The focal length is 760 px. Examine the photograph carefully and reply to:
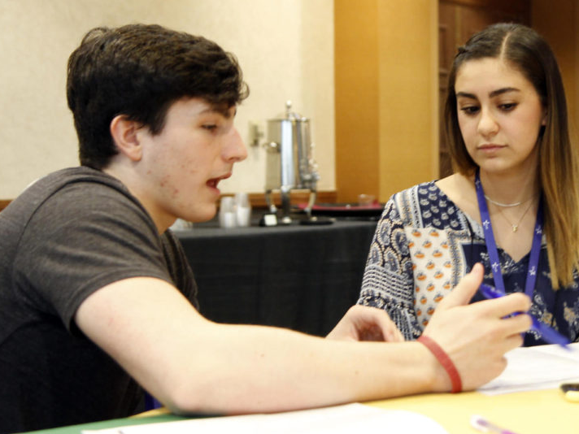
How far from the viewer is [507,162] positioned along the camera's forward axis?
5.70 feet

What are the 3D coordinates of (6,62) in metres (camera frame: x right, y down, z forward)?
(-1.21, -0.66, 3.30)

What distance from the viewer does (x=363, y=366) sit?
91 centimetres

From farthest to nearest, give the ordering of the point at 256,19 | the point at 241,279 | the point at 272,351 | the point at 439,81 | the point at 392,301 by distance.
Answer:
the point at 439,81
the point at 256,19
the point at 241,279
the point at 392,301
the point at 272,351

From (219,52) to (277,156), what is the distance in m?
2.41

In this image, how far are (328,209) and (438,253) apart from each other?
1.86 metres

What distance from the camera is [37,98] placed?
341 centimetres

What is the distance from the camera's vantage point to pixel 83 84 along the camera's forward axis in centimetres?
120

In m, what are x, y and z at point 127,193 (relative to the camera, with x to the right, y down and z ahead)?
(-0.23, -0.03, 1.07)

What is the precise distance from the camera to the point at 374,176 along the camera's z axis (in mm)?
4652

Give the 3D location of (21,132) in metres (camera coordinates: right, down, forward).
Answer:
(-1.17, -0.37, 3.36)

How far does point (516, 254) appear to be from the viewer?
68.7 inches

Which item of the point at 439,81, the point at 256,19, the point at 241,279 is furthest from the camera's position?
the point at 439,81

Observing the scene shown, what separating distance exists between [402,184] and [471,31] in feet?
5.99

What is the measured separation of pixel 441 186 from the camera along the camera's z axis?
192cm

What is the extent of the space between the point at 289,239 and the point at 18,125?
4.26 feet

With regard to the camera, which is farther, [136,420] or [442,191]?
[442,191]

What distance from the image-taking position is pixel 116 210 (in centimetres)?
100

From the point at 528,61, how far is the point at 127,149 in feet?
3.36

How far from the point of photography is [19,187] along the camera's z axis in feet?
11.0

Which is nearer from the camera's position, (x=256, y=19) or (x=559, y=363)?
(x=559, y=363)

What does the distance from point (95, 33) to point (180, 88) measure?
0.63 ft

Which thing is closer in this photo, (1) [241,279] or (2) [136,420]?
(2) [136,420]
